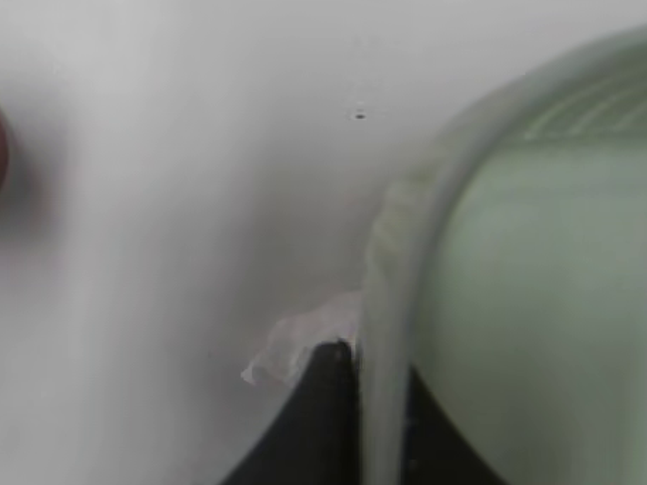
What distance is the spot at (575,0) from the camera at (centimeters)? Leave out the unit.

23.7

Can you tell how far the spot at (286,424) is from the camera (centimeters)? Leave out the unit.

9.1

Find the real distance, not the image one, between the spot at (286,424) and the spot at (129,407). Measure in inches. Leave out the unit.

6.8

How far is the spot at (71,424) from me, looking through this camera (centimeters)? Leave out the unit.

24.6

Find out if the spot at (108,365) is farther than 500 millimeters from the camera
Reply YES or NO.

NO

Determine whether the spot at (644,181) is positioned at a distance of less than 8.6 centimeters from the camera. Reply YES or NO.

NO

